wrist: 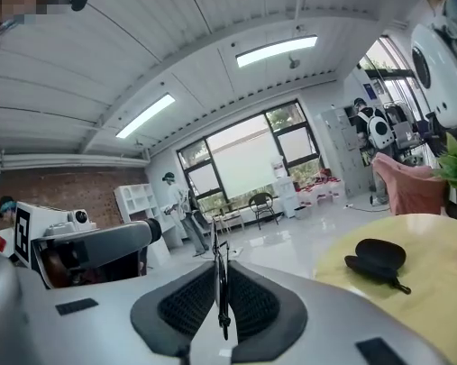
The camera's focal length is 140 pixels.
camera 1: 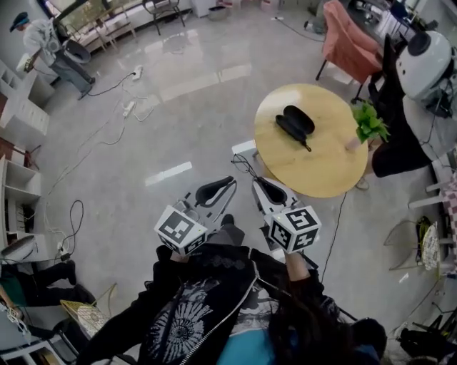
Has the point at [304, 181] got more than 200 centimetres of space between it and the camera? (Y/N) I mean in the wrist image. Y
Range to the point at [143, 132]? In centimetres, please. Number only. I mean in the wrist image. 279
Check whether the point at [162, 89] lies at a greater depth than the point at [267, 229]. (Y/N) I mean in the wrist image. N
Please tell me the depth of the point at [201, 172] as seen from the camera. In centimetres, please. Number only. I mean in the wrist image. 381
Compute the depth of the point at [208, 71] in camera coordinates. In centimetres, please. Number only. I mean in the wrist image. 192
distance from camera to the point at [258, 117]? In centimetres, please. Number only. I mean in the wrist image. 342
